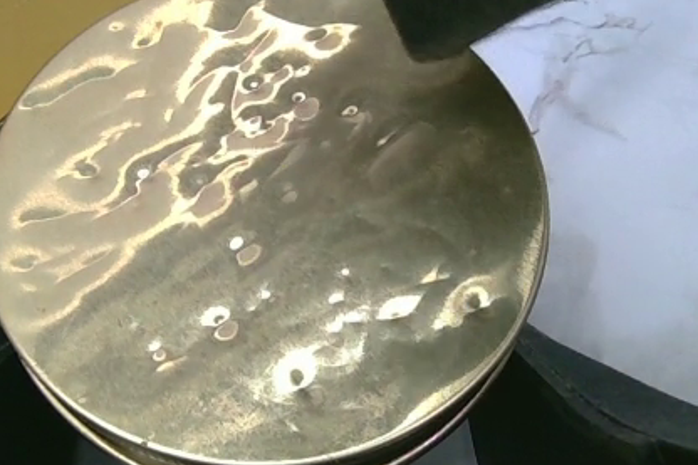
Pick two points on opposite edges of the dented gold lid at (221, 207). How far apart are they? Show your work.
True size ≈ 7.7 cm
Edges: (31, 87), (484, 375)
Size in the image = √((484 − 31)² + (375 − 87)²) = 537 px
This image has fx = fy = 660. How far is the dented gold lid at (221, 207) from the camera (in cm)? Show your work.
Distance = focal length × true size ÷ size in the image = 660 × 7.7 ÷ 537 = 9.5 cm
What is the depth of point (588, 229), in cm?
17.1
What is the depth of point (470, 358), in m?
0.082
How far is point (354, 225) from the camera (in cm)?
8.9
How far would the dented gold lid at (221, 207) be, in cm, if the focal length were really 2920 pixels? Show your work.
Distance = focal length × true size ÷ size in the image = 2920 × 7.7 ÷ 537 = 41.9 cm
